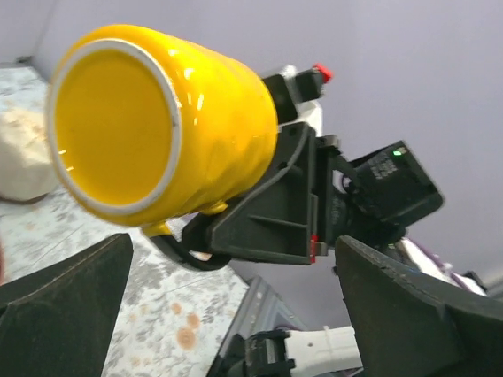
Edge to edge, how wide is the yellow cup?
~0.106m.
